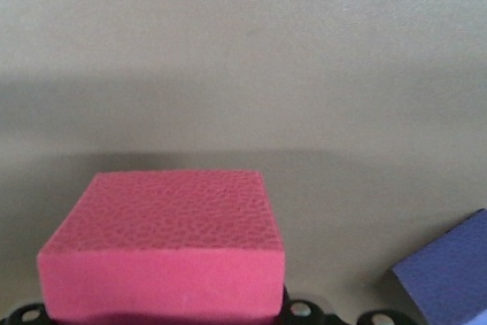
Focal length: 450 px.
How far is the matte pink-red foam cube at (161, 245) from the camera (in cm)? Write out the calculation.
Real size: about 5.9 cm
Opposite edges: (44, 246), (281, 244)
Size in the image = sqrt((281 - 44)^2 + (246 - 244)^2) = 237 px
Distance from the camera = focal length * real size / size in the image = 450 * 5.9 / 237 = 11.2 cm
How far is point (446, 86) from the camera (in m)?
0.223
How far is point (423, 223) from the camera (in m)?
0.236
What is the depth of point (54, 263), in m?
0.108
